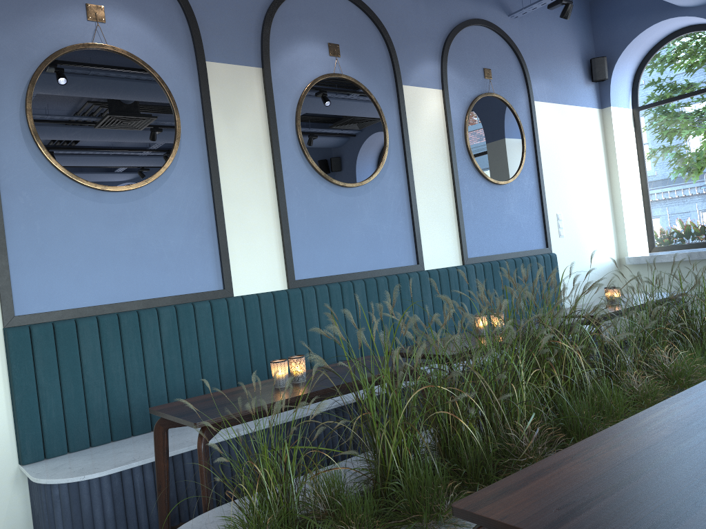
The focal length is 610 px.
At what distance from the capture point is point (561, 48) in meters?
6.48

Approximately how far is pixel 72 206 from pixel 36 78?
0.70m

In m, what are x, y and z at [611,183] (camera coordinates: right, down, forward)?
(2.91, -0.91, 6.87)

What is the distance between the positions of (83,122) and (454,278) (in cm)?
303

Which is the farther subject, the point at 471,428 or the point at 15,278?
the point at 15,278

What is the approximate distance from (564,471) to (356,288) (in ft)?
10.4

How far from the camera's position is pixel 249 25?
4.16 m

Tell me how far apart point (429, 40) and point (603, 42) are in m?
2.70

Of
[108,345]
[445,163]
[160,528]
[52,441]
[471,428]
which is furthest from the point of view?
[445,163]

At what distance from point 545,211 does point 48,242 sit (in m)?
4.51

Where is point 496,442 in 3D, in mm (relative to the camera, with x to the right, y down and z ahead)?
(490, 610, 2093)

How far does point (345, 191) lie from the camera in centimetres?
456

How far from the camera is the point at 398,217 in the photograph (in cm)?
487

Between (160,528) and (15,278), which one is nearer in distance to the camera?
(160,528)

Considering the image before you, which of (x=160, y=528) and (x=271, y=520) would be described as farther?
(x=160, y=528)

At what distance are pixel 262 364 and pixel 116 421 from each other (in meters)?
0.95

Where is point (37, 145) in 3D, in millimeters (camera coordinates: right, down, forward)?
(-1692, -638, 3280)

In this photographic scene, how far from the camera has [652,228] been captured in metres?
7.04

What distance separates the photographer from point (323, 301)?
168 inches

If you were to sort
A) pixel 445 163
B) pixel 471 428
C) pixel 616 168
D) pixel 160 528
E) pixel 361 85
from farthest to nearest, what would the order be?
pixel 616 168 → pixel 445 163 → pixel 361 85 → pixel 160 528 → pixel 471 428

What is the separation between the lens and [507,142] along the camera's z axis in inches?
227

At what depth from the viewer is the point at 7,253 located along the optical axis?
10.3 feet

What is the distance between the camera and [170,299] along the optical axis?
366 cm
